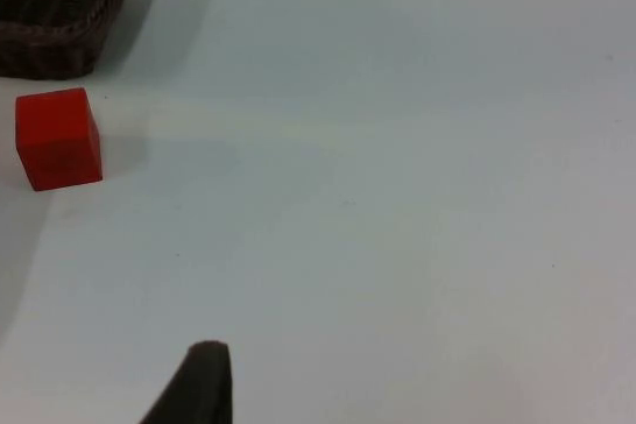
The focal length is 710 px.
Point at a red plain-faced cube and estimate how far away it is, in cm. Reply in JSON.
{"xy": [57, 138], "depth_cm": 46.8}
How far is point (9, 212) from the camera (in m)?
0.494
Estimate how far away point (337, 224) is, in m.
0.477
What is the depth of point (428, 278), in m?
0.447
